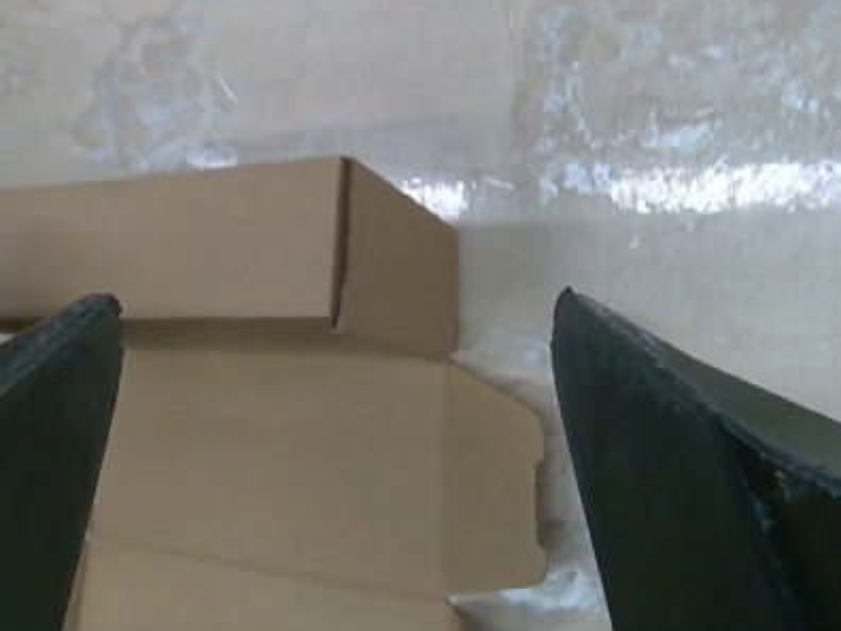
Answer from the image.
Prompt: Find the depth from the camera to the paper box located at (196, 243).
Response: That's 26.1 cm.

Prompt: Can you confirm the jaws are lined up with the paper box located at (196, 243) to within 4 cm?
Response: No

